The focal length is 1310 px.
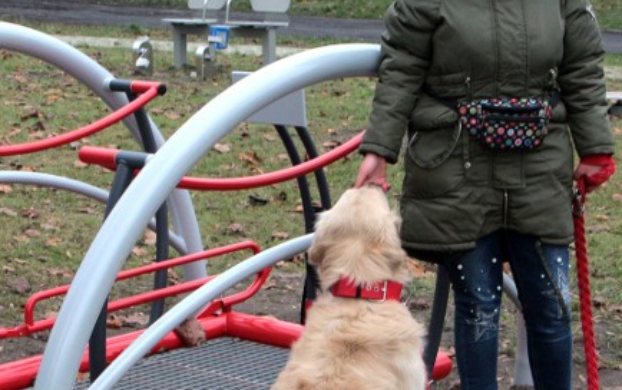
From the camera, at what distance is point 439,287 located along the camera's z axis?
174 inches

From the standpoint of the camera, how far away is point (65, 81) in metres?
12.3

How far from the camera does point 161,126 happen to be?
1023 cm

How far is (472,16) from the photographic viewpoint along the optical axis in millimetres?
3786

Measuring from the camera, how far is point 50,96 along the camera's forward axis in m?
11.3

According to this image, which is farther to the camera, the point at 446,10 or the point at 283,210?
the point at 283,210

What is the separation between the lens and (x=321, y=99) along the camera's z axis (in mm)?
11553

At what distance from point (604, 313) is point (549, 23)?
254 centimetres

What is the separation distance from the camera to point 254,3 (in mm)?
13592

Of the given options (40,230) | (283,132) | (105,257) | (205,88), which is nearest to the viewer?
(105,257)

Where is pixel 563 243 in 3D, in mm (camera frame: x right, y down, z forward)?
(756, 144, 3954)

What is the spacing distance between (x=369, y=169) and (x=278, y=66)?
0.46 metres

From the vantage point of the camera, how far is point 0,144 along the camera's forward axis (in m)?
9.46

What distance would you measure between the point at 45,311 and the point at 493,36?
316 centimetres

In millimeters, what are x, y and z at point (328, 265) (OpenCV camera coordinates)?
(50, 198, 3661)

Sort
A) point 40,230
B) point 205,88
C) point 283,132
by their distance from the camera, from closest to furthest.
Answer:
point 283,132 < point 40,230 < point 205,88

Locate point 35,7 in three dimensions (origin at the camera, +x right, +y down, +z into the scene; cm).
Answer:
(-474, -322, 2240)

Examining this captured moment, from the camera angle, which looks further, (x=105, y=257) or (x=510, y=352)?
(x=510, y=352)

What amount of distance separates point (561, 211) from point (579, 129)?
0.82 feet

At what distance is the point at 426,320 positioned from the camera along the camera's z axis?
19.9 ft

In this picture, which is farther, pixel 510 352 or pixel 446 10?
pixel 510 352

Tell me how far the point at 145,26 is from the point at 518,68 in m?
15.5

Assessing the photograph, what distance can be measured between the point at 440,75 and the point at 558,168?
0.45 m
